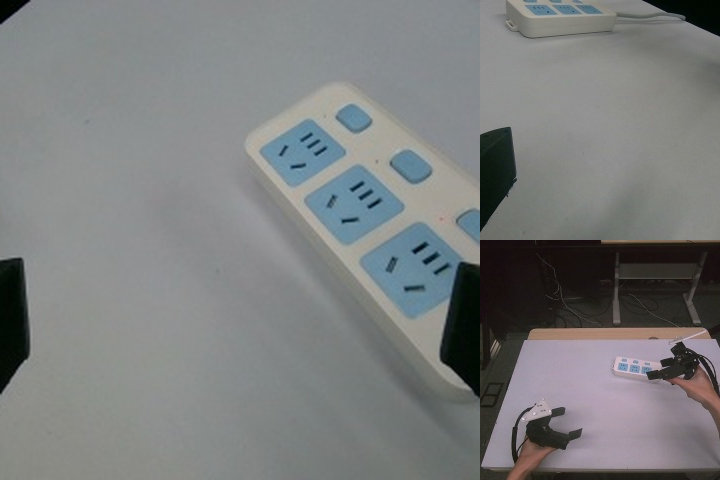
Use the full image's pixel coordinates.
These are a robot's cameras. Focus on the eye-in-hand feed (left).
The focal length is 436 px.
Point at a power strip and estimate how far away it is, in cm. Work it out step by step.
Location: (416, 215)
Edge pixels: (352, 286), (477, 182)
Span in the image = √((477 − 352)² + (286 − 182)²) = 163 px
True span ≈ 7.3 cm
Depth = focal length × true span ÷ span in the image = 436 × 7.3 ÷ 163 = 19.5 cm
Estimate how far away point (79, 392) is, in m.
0.237
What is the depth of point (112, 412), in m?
0.226
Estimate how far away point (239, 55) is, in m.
0.325
